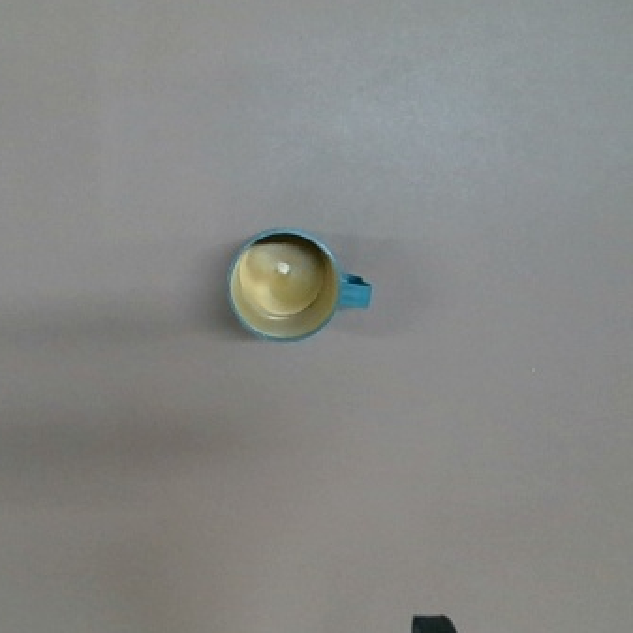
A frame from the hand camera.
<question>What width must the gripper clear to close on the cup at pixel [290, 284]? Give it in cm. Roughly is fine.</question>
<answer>10 centimeters</answer>
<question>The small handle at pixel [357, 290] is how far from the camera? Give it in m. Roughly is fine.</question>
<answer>0.60 meters</answer>
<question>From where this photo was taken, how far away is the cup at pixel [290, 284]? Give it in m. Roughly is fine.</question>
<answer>0.62 meters</answer>
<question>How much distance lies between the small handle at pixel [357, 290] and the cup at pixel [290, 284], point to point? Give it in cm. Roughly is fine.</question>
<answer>6 centimeters</answer>
